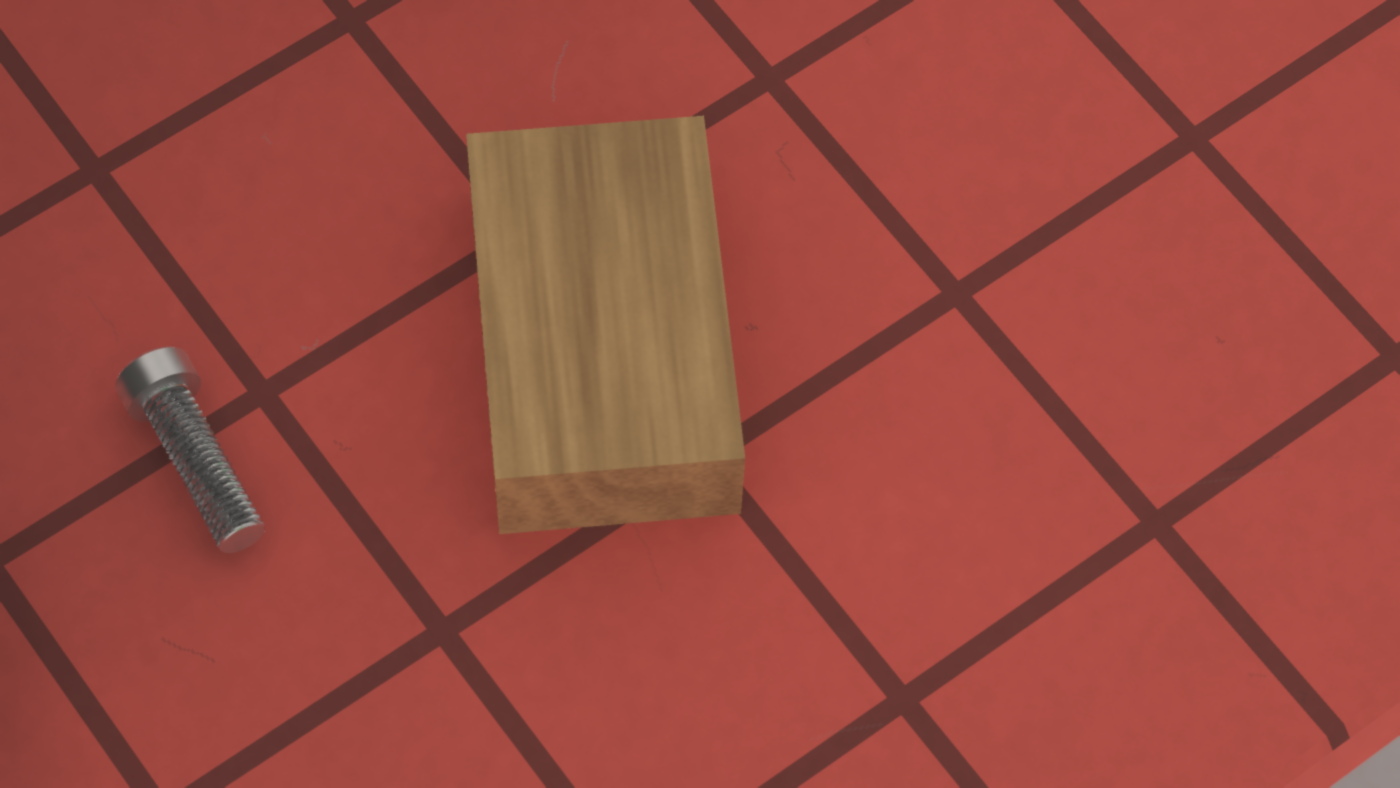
the block located at (604, 325) → the bolt located at (190, 442) length (centimeters): 6.6
dist the point at (542, 214) to the point at (790, 778) (centimeters): 9.6
distance from camera to the block located at (604, 325) (centimeters): 50.8
depth at the bolt located at (190, 442) (centimeters): 50.9
range to the point at (850, 31) (centimeters): 55.7
the point at (542, 214) observed depth (centimeters): 51.7
the point at (674, 162) depth value (centimeters): 52.1
the point at (790, 778) depth from viewpoint (centimeters): 49.7
